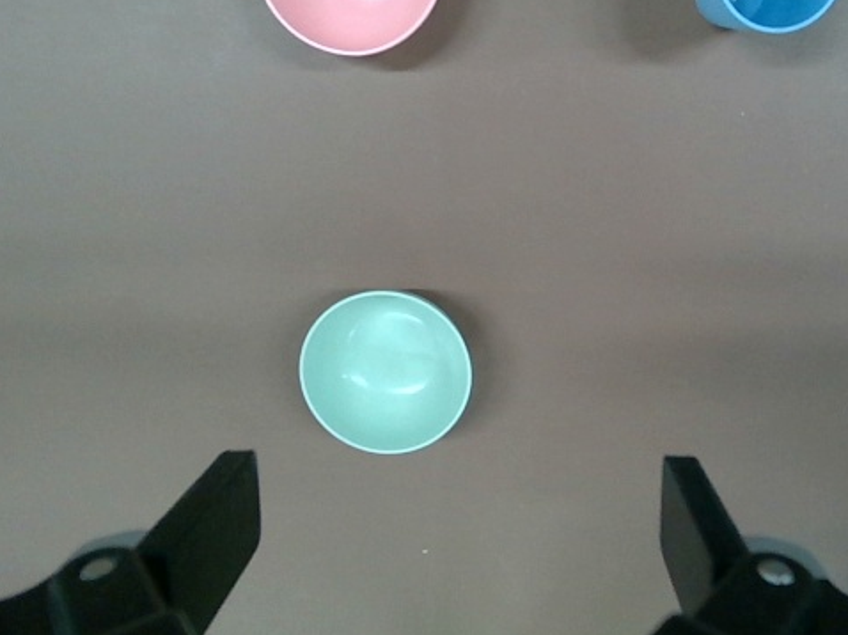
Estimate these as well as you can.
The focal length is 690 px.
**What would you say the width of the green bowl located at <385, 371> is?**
Approx. 13.6 cm

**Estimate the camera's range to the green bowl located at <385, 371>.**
Approx. 58.1 cm

